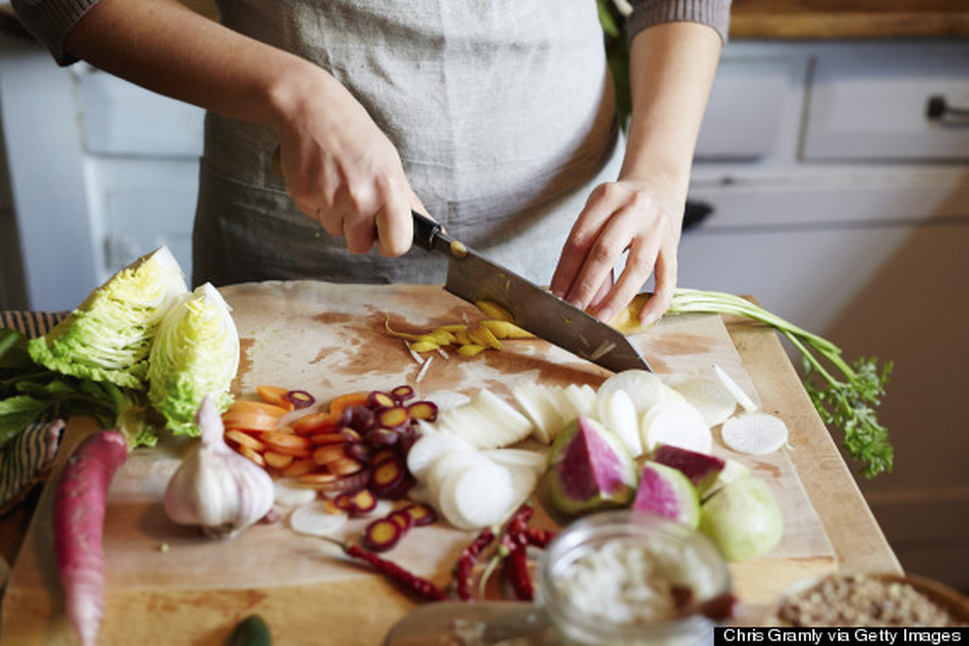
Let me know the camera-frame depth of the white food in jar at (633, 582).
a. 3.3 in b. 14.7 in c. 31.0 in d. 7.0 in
c

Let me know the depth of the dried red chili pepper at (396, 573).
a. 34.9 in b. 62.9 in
a

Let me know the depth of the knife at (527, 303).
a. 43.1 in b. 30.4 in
a

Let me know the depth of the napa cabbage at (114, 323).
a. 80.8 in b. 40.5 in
b

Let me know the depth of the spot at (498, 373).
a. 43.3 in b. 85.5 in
a

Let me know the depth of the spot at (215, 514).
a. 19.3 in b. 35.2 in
b

